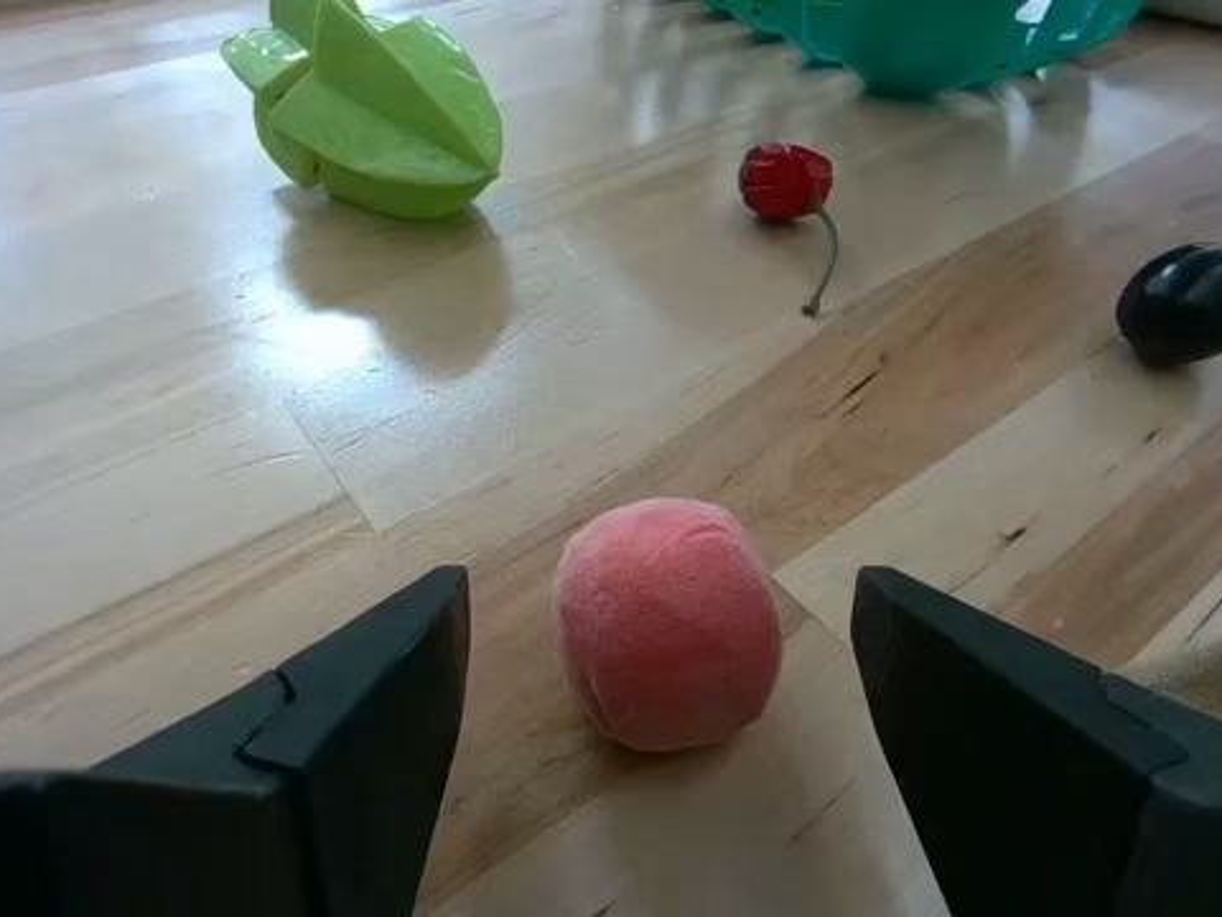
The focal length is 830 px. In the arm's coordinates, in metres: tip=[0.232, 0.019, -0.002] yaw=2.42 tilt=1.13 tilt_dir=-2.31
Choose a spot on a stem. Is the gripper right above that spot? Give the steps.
Stem: pixel (831, 230)
Where the gripper would land: (680, 609)
Gap right in the picture ≈ 0.045 m
Gap up in the picture ≈ 0.115 m
Picture right, in the arm's axes = (cos(yaw), sin(yaw)) = (cos(2.42), sin(2.42)) = (-0.751, 0.661)
Picture up, in the arm's axes = (-sin(yaw), cos(yaw)) = (-0.661, -0.751)
Move = gap right × picture right + gap up × picture up = 0.045 × (-0.751, 0.661) + 0.115 × (-0.661, -0.751) = (-0.110, -0.057) m
Target = tip + move = (0.232, 0.019) + (-0.110, -0.057) = (0.122, -0.038) m
Length of the move = √((-0.110)² + (-0.057)²) = 0.124 m
Lined up (within 0.02 m)? 0.124 ≥ 0.02, so no
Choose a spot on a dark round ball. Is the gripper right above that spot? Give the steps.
Dark round ball: pixel (1190, 304)
Where the gripper would land: (680, 609)
Gap right in the picture ≈ 0.106 m
Gap up in the picture ≈ 0.073 m
Picture right, in the arm's axes = (cos(yaw), sin(yaw)) = (cos(2.42), sin(2.42)) = (-0.751, 0.661)
Picture up, in the arm's axes = (-sin(yaw), cos(yaw)) = (-0.661, -0.751)
Move = gap right × picture right + gap up × picture up = 0.106 × (-0.751, 0.661) + 0.073 × (-0.661, -0.751) = (-0.128, 0.015) m
Target = tip + move = (0.232, 0.019) + (-0.128, 0.015) = (0.104, 0.034) m
Length of the move = √((-0.128)² + 0.015²) = 0.129 m
Lined up (within 0.02 m)? 0.129 ≥ 0.02, so no
